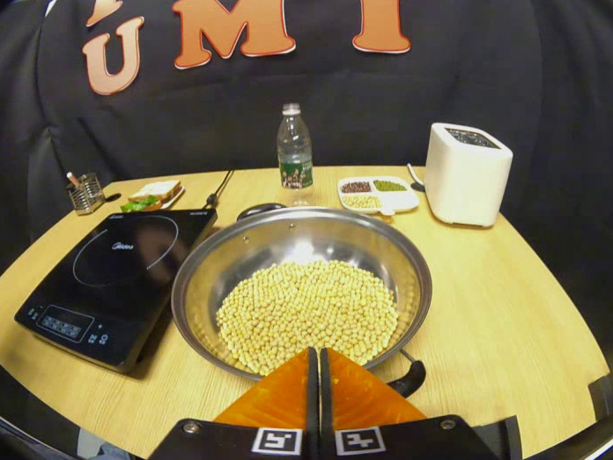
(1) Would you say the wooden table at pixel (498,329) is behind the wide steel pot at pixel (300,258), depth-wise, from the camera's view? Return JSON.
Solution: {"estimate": false}
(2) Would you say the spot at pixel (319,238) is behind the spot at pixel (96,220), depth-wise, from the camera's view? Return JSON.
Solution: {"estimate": false}
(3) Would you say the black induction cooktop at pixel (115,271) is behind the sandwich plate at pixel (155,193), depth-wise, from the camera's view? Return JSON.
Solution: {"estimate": false}
